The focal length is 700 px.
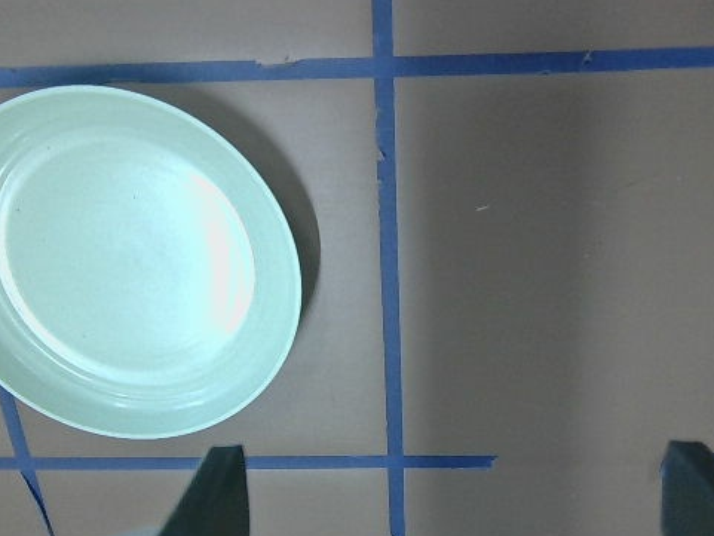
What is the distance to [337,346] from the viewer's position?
1.322 feet

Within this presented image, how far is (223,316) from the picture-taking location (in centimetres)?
39.5

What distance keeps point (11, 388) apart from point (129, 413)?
0.216 feet

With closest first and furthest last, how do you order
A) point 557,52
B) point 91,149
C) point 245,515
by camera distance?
point 245,515
point 557,52
point 91,149

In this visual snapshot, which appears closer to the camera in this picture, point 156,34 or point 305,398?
point 156,34

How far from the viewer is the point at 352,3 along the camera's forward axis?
0.337m

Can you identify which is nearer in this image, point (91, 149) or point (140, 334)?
point (91, 149)

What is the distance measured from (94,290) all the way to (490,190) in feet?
0.740

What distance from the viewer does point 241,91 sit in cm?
35.6

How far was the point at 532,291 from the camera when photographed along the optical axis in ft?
1.246

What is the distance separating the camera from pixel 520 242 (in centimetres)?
37.0

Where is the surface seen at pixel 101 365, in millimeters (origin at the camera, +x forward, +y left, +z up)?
(414, 149, -57)

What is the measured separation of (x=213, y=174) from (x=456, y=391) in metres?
0.184

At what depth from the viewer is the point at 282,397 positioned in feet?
1.373

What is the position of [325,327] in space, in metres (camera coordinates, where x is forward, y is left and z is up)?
(0.399, 0.018, -0.034)

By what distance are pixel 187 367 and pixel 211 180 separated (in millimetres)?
113

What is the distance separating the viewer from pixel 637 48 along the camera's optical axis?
1.084ft

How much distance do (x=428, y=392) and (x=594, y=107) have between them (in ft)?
0.605

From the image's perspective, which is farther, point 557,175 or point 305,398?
point 305,398

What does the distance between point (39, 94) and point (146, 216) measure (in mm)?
77

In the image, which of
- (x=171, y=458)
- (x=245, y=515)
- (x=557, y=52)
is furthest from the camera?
(x=171, y=458)

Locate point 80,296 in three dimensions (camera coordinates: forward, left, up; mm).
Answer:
(400, 154, -16)

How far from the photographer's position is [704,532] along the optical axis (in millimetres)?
119
